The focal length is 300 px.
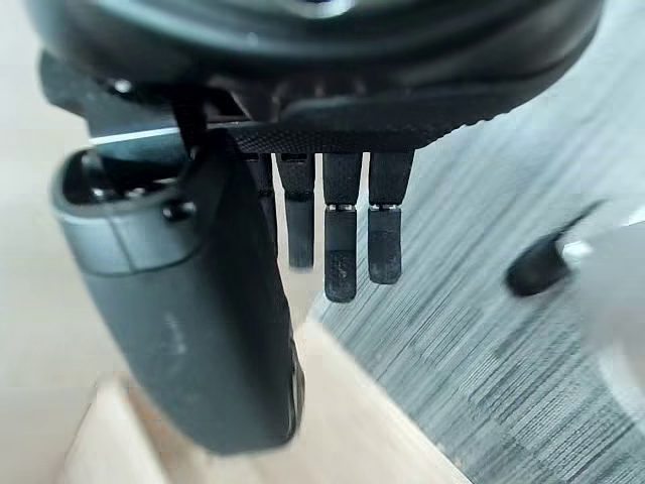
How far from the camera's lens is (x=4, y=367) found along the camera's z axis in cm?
24.9

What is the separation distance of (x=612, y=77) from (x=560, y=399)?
0.544 metres

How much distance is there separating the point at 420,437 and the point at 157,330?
2.288 feet

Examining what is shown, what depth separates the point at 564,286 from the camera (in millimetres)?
515

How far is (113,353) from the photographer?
1.067ft

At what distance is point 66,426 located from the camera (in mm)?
315

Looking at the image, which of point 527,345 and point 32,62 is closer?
point 32,62

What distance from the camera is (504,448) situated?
0.551 meters

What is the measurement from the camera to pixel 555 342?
1.704 feet

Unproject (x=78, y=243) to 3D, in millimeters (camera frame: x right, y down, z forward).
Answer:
(-33, 0, 40)

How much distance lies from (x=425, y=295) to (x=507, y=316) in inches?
5.85

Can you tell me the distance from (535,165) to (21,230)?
68.9 centimetres

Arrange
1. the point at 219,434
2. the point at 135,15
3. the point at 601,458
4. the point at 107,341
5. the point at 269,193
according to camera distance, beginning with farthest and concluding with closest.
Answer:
the point at 601,458
the point at 107,341
the point at 269,193
the point at 219,434
the point at 135,15

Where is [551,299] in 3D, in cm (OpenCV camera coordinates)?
(38.8, 9.5, 52.4)

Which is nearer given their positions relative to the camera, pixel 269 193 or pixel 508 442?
pixel 269 193

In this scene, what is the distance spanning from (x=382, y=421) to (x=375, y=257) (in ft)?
1.929

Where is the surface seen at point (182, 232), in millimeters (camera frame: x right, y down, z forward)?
(-20, -2, 42)

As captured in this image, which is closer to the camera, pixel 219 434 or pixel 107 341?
pixel 219 434

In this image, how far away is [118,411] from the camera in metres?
0.340

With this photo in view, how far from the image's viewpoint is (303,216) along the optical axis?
147 mm

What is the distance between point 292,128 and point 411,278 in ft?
2.034

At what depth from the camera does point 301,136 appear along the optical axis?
7.5cm

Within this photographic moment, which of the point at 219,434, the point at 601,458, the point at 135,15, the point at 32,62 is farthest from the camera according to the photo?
the point at 601,458
